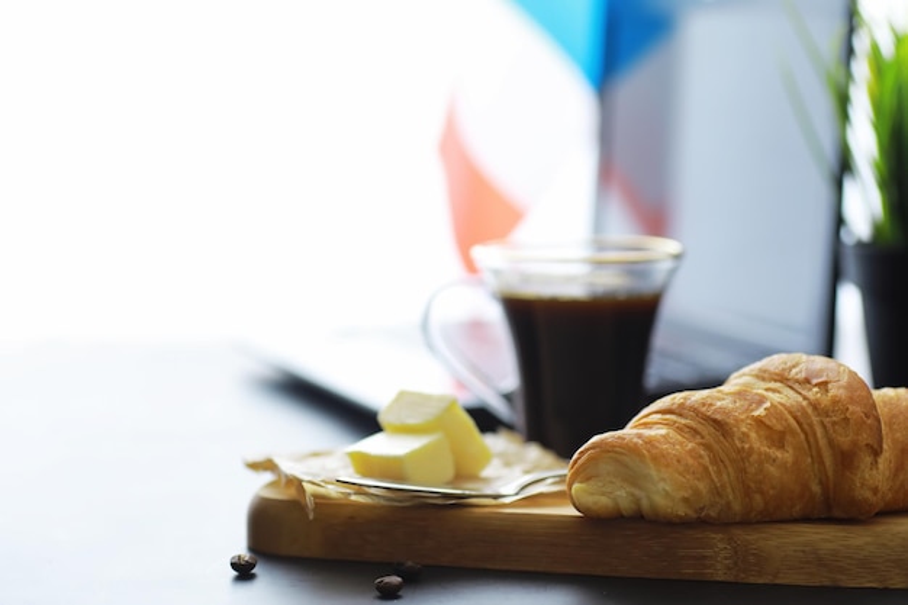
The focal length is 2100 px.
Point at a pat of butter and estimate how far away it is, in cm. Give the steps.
Pixel: (438, 421)
Opposite edges: (392, 399), (490, 457)
Apparent span = sqrt((490 - 392)**2 + (457 - 399)**2) = 114 px
Real span ~ 4.1 cm
Depth = focal length * real span / apparent span = 2100 * 4.1 / 114 = 75.5 cm
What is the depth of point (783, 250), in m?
1.005
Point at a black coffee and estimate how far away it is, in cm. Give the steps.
Pixel: (579, 364)
Opposite edges: (547, 446), (604, 299)
Apparent span = sqrt((604 - 547)**2 + (446 - 299)**2) = 158 px
Real span ~ 6.2 cm
Depth = focal length * real span / apparent span = 2100 * 6.2 / 158 = 82.4 cm
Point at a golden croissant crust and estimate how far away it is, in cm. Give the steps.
Pixel: (753, 450)
Opposite edges: (567, 476), (907, 430)
Apparent span = sqrt((907 - 567)**2 + (476 - 430)**2) = 343 px
Real span ~ 11.4 cm
Depth = focal length * real span / apparent span = 2100 * 11.4 / 343 = 69.8 cm
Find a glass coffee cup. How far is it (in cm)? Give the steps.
Pixel: (563, 331)
Opposite edges: (479, 395), (679, 244)
Apparent span = sqrt((679 - 479)**2 + (395 - 244)**2) = 251 px
Real span ~ 10.0 cm
Depth = focal length * real span / apparent span = 2100 * 10.0 / 251 = 83.7 cm
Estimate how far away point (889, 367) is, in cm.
91.5
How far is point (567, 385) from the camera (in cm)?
83.5
